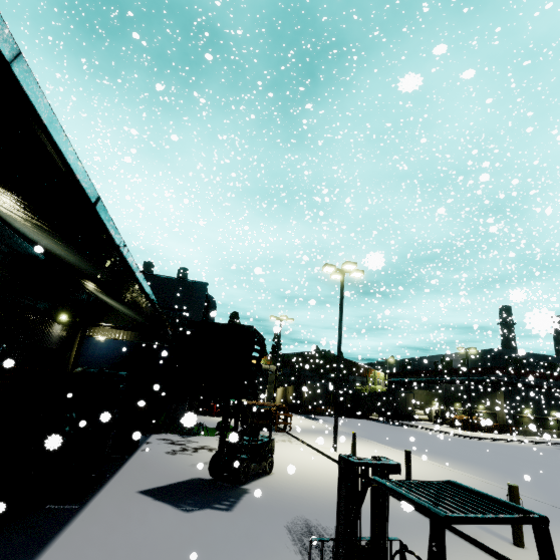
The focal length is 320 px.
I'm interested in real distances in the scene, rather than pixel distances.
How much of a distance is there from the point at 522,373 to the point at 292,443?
4076 centimetres

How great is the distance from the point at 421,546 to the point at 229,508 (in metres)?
4.35

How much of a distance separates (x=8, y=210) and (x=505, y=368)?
5194 cm

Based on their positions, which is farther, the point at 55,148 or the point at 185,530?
the point at 185,530

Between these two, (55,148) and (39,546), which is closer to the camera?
(55,148)

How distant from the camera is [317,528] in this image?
22.6 ft

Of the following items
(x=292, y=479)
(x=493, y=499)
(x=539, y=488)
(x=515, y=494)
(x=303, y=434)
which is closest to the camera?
(x=493, y=499)

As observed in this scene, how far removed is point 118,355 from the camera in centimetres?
2203

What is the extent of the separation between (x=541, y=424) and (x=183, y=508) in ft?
171

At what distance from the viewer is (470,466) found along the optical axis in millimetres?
16621

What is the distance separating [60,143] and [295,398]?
40.7 metres

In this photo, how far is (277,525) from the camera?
22.5 feet

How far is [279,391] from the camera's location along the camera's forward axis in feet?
162

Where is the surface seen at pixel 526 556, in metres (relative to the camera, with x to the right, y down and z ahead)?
(4.91, 5.52, 6.02)

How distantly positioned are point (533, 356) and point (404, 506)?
171 feet

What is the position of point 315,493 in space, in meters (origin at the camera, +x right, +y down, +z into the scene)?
(1.08, 6.44, 9.34)

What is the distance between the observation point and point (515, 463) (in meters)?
19.0

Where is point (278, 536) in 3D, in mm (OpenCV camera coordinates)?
(-21, 5259, 6332)

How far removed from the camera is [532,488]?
12.9m

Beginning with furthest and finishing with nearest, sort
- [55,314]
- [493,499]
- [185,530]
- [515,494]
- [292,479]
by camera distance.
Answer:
[55,314] > [292,479] > [515,494] > [185,530] > [493,499]

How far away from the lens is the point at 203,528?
6407 millimetres

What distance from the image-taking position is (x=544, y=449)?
28.4 metres

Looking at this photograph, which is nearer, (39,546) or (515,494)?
(39,546)
